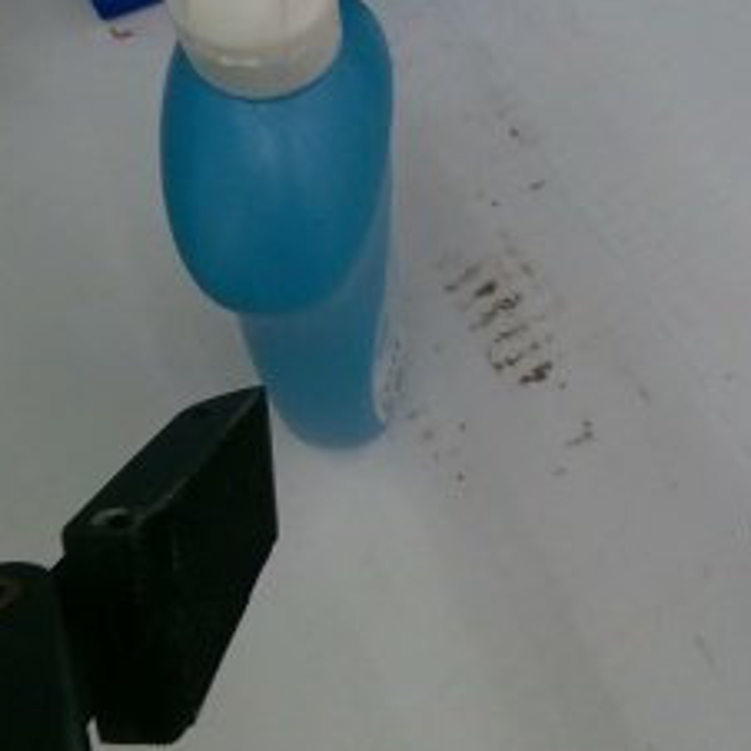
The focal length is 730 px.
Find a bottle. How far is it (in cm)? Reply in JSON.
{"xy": [277, 94], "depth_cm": 14.2}
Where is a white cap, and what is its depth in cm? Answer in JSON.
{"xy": [257, 38], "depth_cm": 13.4}
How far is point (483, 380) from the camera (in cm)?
31.1
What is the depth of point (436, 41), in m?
0.369
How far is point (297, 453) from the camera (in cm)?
29.8
